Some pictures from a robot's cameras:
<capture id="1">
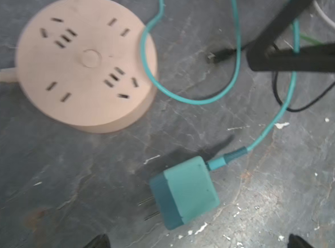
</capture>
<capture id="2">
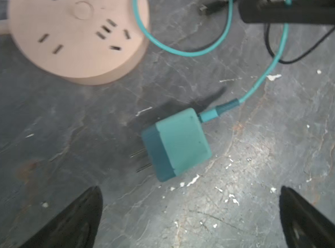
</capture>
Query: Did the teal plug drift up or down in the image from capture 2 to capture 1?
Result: Down.
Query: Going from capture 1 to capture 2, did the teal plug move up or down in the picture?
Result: Up.
